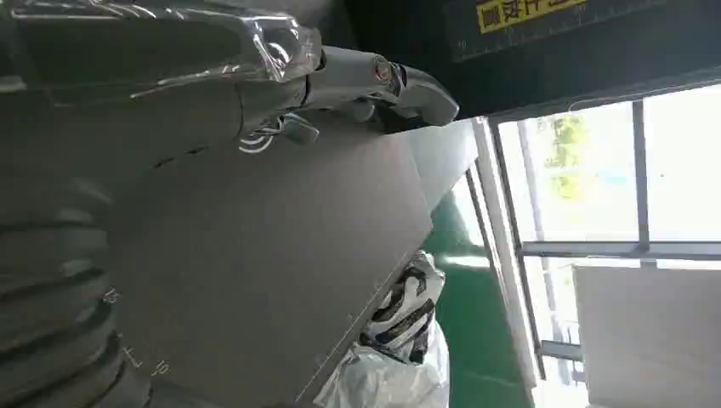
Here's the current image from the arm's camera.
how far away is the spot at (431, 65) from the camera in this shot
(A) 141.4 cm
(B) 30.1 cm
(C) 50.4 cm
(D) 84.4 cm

(B)

